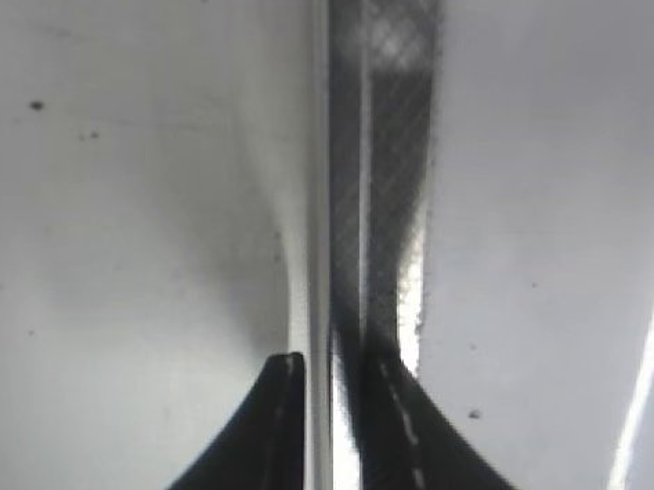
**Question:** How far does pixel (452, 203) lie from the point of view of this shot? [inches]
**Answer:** Estimated at 3.6 in.

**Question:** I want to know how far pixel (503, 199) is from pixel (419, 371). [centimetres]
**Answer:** My estimate is 3.4 cm.

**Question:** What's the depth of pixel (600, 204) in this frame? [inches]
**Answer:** 3.7 in.

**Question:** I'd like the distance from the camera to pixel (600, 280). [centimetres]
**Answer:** It's 10.2 cm away.

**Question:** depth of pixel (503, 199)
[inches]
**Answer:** It's roughly 3.7 in from the lens.

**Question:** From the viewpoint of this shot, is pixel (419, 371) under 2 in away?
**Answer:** Nope

